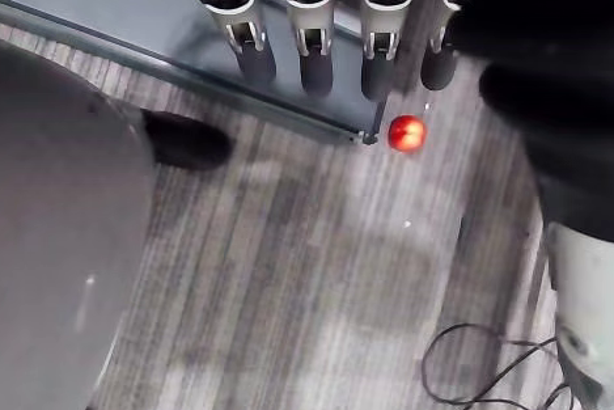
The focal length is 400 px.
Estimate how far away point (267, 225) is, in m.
0.596
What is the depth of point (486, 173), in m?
0.752
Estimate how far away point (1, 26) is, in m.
0.470
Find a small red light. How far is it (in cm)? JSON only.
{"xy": [406, 135], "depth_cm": 63.1}
